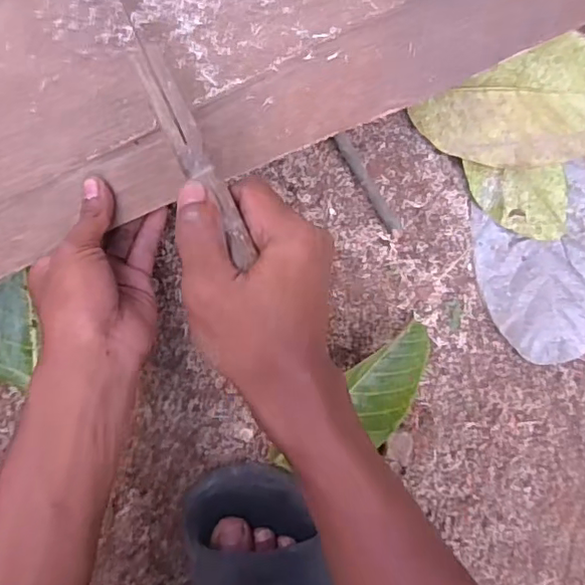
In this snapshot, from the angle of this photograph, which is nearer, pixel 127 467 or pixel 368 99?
pixel 368 99

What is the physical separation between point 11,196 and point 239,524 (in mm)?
295

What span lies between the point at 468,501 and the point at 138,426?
0.279 m

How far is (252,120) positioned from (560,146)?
0.814 feet

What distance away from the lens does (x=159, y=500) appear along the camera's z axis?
0.490m

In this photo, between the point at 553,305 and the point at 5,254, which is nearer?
the point at 5,254

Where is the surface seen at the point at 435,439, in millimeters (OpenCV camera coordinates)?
(119, 120, 506)

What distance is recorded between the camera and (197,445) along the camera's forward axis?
1.603ft

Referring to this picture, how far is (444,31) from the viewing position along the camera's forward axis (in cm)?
41.3

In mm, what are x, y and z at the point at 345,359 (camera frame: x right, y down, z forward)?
(43, 53, 489)

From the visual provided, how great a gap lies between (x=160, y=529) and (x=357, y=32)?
1.351 ft

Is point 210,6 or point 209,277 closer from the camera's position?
point 209,277

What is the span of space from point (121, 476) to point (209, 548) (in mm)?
91

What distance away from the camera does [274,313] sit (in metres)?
0.289

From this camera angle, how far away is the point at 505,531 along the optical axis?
1.705 feet

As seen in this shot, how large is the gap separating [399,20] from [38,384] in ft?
1.124

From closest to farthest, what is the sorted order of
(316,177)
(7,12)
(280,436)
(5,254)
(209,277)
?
(209,277) → (280,436) → (7,12) → (5,254) → (316,177)

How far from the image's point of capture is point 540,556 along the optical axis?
525mm

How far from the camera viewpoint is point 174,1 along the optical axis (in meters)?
0.378

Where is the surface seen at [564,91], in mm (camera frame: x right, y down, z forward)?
(220, -162, 456)

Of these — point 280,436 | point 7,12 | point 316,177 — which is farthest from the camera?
point 316,177

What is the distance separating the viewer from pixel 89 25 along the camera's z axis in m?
0.372

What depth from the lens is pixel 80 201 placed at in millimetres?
404
